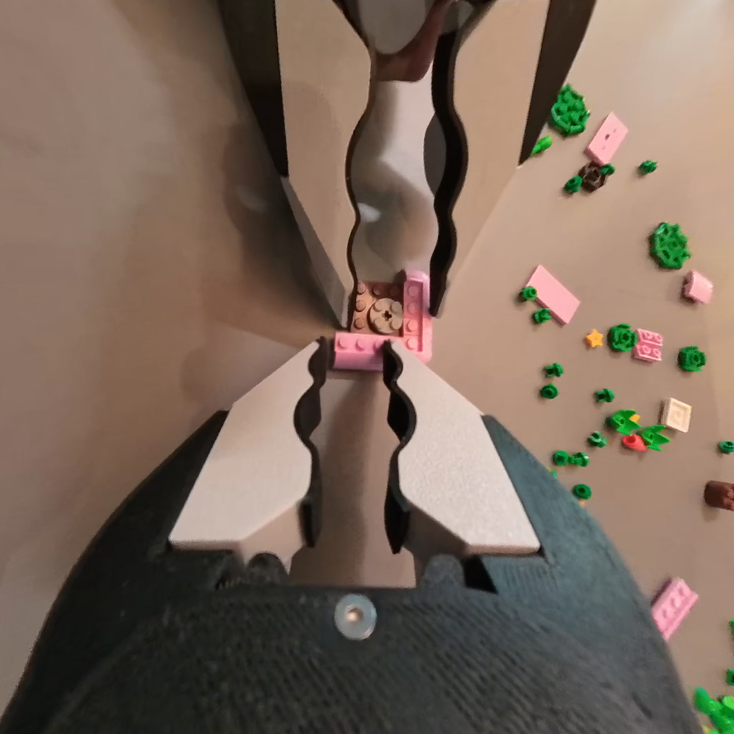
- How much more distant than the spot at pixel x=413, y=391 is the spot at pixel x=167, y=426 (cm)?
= 3.3
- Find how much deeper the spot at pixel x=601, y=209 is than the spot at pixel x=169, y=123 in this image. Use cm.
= 6.6
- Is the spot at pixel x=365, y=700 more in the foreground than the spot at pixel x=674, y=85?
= yes
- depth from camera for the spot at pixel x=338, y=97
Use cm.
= 10.1
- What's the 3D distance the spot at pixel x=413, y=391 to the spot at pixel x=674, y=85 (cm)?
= 30.2
